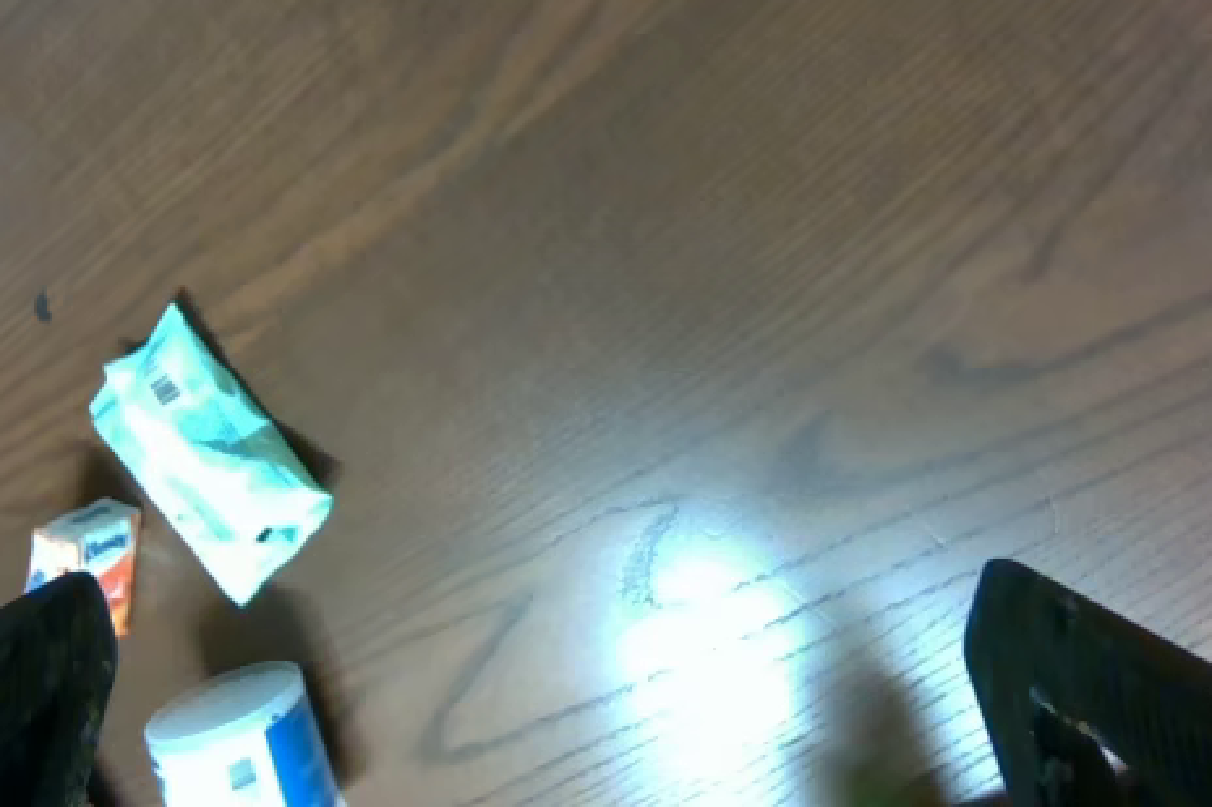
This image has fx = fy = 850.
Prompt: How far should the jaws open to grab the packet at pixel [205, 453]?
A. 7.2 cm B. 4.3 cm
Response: A.

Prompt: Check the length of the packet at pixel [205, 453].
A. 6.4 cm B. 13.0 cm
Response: B.

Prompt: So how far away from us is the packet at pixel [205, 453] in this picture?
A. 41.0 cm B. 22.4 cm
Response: A.

